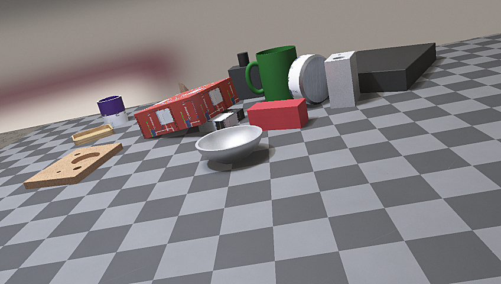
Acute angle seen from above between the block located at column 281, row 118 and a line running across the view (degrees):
24
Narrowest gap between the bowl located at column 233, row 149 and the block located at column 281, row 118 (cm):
5.7
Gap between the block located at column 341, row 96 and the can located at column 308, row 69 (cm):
0.5
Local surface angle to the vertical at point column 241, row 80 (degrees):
0
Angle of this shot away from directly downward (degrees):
71
